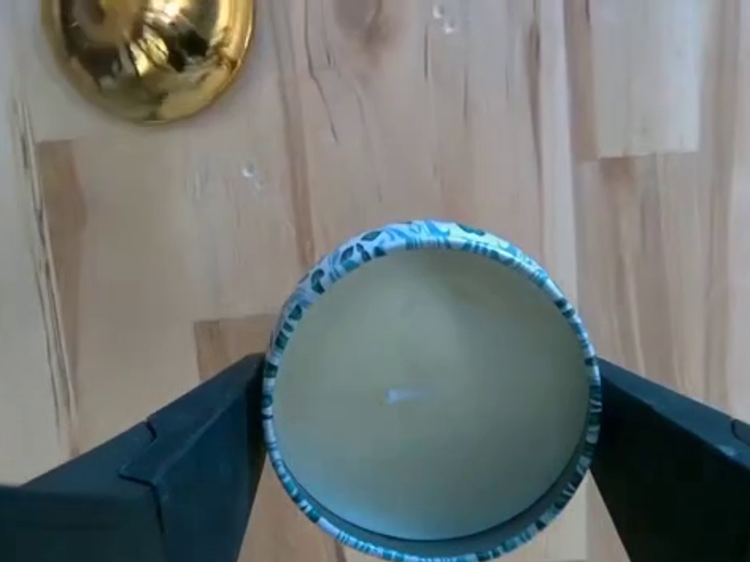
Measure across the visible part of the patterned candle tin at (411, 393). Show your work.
Real size ≈ 5.9 cm
Edge pixels: (262, 393), (601, 393)
Size in the image = 601 - 262 = 339 px
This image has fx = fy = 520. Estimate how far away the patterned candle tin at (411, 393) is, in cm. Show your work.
Distance = focal length * real size / size in the image = 520 * 5.9 / 339 = 9.1 cm
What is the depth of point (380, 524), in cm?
9.7
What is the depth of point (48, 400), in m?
0.18
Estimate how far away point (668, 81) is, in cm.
17.2
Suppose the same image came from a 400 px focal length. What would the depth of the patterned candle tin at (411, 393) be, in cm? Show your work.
Distance = focal length * real size / size in the image = 400 * 5.9 / 339 = 7.0 cm
